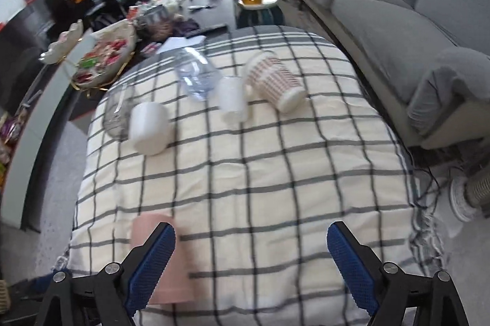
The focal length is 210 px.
To bring the snack tray at (103, 58) to the middle of the view, should the viewport pan left or right?
(A) right
(B) left
-> (B) left
Poking the snack tray at (103, 58) so it moves toward the image's vertical centre line: left or right side?
(A) right
(B) left
-> (B) left
